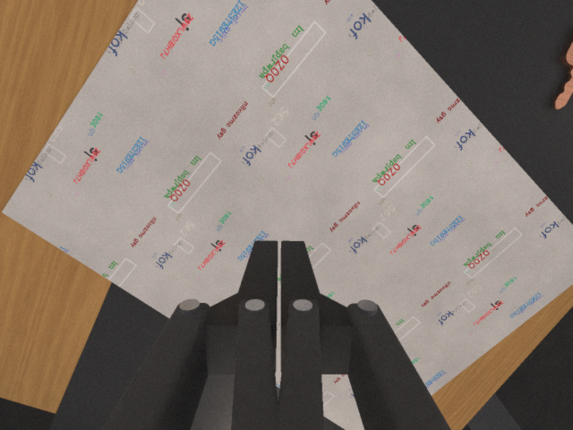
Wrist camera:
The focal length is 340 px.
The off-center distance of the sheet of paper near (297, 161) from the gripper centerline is 1cm right.
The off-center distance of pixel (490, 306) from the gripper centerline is 14cm right.
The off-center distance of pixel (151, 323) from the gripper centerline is 8cm left.
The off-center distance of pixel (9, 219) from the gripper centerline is 15cm left.
